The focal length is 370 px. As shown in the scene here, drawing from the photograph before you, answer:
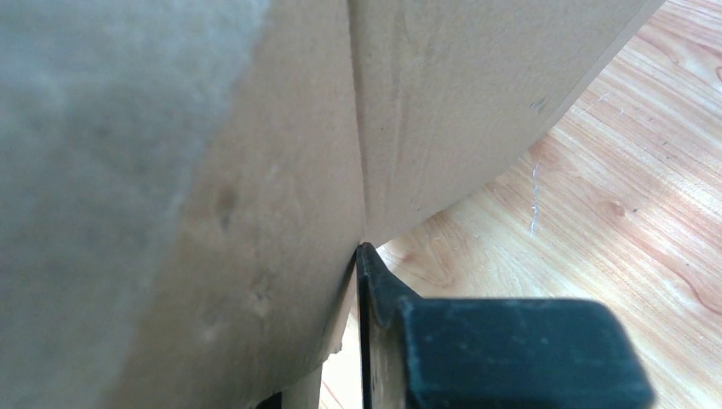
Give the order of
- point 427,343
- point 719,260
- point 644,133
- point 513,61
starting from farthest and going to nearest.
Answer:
point 644,133 > point 719,260 > point 513,61 > point 427,343

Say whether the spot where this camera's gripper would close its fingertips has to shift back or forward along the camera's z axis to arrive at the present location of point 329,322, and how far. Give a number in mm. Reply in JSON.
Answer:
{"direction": "back", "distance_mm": 32}

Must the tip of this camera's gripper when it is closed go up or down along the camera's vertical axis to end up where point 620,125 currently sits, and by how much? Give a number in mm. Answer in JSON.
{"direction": "up", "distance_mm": 63}

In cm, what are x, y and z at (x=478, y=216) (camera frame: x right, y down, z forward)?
(7.3, 0.8, 22.1)

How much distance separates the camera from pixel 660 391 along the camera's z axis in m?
0.18

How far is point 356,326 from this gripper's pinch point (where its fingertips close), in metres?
0.10

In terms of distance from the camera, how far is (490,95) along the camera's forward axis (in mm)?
119

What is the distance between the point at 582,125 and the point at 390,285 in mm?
187

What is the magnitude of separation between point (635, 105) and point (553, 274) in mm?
111

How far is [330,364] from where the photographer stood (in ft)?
0.74

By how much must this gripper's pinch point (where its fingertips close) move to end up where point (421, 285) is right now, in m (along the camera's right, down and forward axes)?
(0.044, 0.032, 0.072)

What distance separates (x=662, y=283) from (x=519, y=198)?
3.26 inches

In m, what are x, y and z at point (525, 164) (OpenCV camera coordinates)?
(0.102, -0.023, 0.220)

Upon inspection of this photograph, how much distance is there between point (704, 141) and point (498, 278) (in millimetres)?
134

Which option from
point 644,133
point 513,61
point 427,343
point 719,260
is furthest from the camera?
point 644,133

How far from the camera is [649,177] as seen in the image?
202 millimetres

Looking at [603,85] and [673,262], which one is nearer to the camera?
[673,262]

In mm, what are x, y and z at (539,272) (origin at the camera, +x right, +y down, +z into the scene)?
(103, 40, 206)

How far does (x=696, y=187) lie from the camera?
7.70 inches

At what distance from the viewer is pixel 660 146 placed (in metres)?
0.20

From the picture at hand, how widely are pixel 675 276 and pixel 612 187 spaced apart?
2.14 inches

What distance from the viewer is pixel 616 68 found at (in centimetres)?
21.9

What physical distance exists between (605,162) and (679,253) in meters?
0.06

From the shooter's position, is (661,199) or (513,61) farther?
(661,199)

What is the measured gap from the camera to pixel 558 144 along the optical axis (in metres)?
0.22

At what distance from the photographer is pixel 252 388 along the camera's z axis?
56 millimetres

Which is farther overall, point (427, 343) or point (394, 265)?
point (394, 265)
